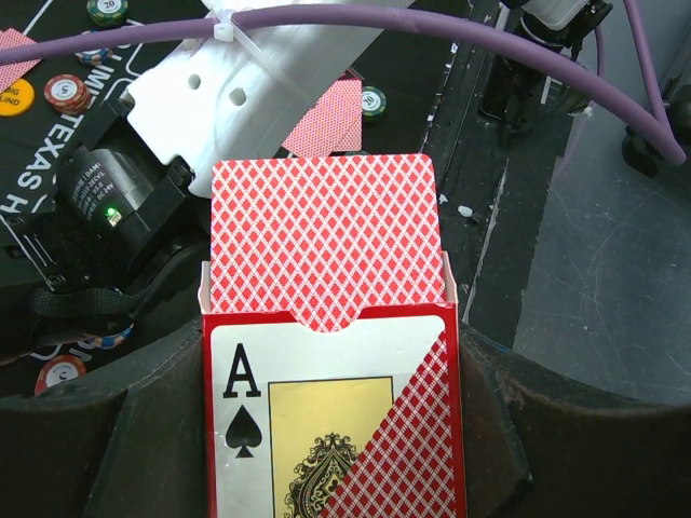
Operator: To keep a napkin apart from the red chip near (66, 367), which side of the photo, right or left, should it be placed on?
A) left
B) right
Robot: B)
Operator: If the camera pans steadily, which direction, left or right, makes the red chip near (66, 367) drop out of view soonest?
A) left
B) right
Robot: B)
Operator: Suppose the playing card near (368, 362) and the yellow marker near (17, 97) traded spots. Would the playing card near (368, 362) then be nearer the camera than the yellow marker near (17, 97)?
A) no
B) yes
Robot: A)
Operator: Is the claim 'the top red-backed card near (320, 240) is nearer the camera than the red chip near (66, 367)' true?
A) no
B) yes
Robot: B)
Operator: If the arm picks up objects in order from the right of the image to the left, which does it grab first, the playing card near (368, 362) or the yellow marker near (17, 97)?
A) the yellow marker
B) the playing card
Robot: B)
